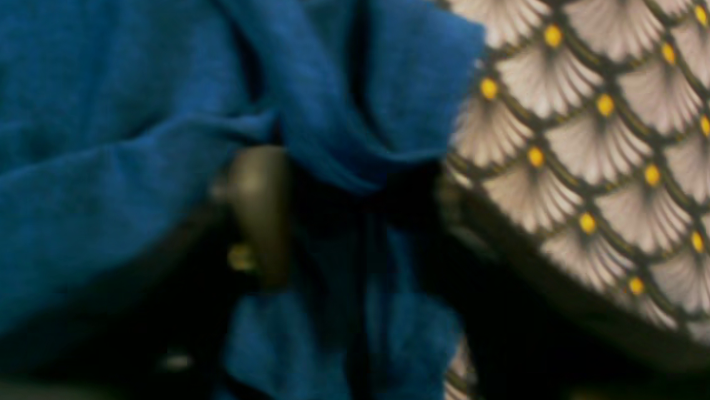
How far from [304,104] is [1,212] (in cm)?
8.9

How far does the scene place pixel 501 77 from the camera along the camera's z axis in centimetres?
11.4

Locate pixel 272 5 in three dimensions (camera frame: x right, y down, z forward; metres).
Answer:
(-0.023, -0.053, 0.093)

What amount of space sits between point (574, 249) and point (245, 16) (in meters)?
0.13

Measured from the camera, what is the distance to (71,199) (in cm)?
9.1

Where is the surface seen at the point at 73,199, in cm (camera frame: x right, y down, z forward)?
(-7.7, 0.0, 9.1)

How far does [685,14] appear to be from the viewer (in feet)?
0.37

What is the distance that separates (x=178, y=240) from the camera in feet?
0.24

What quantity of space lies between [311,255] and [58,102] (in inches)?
3.38

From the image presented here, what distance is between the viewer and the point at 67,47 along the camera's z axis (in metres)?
0.10

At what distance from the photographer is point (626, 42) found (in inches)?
4.42

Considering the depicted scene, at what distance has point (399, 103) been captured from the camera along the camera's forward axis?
0.10 m

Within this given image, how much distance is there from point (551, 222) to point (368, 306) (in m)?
0.07

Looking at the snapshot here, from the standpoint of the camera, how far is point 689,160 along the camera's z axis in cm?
11.7

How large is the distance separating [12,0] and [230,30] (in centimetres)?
6.4

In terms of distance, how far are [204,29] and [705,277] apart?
18.5 centimetres

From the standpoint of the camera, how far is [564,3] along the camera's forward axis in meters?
0.11

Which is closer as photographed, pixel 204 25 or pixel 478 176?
pixel 204 25

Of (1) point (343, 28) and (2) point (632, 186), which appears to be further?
(2) point (632, 186)

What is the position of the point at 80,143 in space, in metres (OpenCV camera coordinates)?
(-0.079, -0.016, 0.096)
